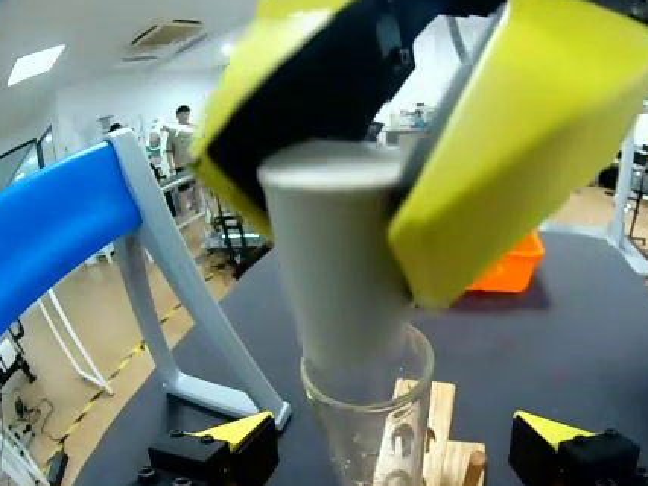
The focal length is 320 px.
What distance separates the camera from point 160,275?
8.947 ft

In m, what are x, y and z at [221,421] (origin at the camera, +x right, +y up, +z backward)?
(-0.110, -0.169, -0.275)

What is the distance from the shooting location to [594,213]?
8.510 ft

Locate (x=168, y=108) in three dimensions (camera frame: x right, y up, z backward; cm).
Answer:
(-264.1, 227.8, -457.4)

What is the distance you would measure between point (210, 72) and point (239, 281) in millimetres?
6288

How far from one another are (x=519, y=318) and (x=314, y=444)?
28.0 centimetres

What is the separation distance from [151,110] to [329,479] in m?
5.420

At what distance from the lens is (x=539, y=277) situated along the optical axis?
0.404 meters

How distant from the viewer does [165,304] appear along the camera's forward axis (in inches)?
86.61

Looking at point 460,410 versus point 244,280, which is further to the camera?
point 244,280

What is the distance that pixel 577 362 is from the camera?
24.5 cm

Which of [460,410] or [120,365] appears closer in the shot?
[460,410]

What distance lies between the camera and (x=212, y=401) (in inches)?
11.27

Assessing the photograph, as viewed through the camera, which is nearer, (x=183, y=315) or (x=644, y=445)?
(x=644, y=445)

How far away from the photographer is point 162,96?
440.5cm

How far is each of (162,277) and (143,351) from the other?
42.66 inches

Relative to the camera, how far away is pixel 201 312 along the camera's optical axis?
0.223 metres
